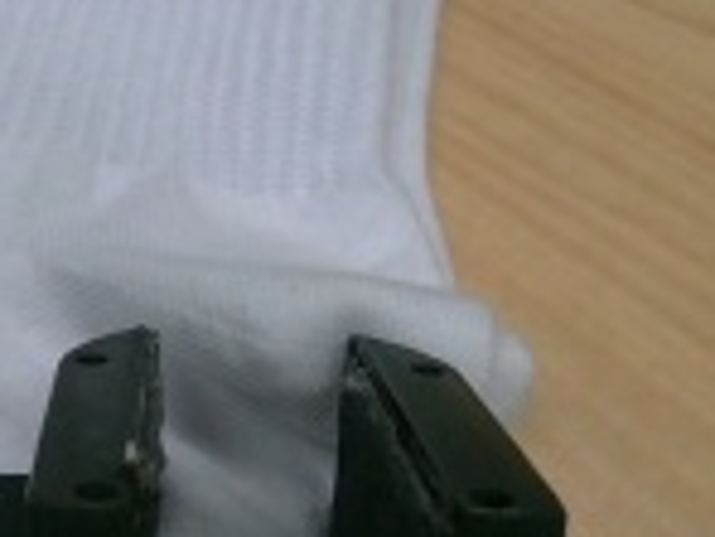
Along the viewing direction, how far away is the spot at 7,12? The depth is 13.0 centimeters.
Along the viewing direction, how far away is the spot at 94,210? The depth is 10.9 centimeters.
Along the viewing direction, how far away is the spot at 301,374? The depth is 9.7 centimeters.
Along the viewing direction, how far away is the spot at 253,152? The depth is 12.3 centimeters.
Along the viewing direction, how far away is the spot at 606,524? The depth is 12.1 centimeters.
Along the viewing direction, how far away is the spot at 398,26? The depth is 15.0 centimeters.
